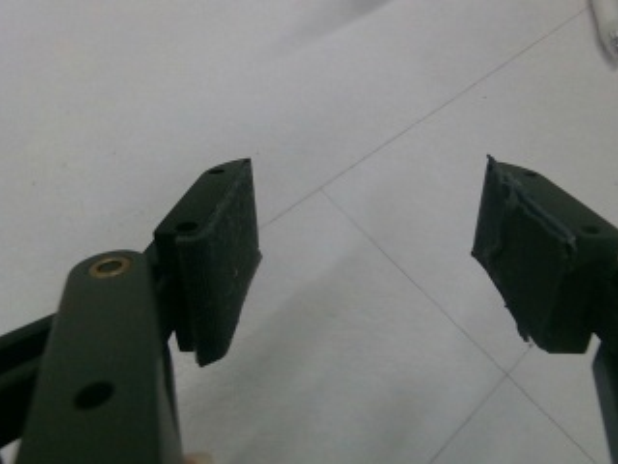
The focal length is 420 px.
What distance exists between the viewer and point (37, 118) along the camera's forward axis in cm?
17.5

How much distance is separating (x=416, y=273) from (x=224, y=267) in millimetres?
81

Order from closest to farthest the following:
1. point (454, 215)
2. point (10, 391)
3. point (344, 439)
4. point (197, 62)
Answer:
point (10, 391) < point (344, 439) < point (454, 215) < point (197, 62)

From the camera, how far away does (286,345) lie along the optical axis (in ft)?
0.431

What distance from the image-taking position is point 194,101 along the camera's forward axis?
183mm

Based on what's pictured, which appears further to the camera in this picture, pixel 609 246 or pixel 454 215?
pixel 454 215

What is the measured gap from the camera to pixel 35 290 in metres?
0.138

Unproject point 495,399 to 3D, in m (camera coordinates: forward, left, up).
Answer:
(0.124, -0.057, -0.051)

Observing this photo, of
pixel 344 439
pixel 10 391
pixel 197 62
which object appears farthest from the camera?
pixel 197 62

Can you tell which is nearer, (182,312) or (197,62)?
(182,312)

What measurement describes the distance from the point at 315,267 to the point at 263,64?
0.106m

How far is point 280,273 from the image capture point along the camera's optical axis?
144mm

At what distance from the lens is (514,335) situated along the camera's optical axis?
13.3 centimetres

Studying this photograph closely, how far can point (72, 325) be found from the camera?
0.064m

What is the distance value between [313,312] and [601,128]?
0.154m

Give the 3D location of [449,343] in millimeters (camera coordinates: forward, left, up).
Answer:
(133, -46, -36)

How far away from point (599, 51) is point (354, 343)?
20.0 cm

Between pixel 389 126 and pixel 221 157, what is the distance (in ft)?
0.236

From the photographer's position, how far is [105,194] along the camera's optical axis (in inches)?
6.22

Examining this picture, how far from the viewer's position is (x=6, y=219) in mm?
151

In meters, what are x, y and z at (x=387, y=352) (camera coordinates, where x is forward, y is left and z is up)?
(0.131, -0.025, -0.038)

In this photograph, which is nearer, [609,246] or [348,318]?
[609,246]

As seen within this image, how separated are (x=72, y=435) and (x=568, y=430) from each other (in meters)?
0.130
